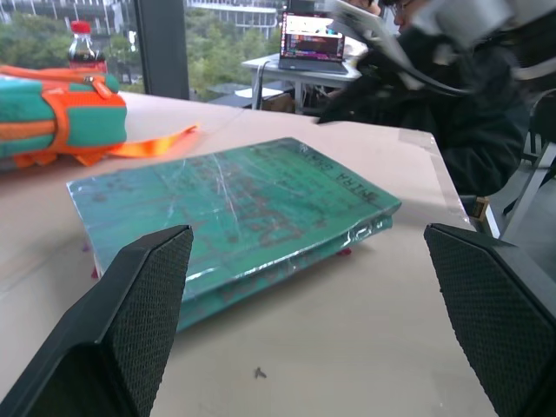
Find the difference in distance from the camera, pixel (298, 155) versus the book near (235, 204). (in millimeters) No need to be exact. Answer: 89 mm
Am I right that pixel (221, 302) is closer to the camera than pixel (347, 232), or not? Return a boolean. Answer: true
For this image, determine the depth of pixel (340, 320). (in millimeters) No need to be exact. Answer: 244 mm
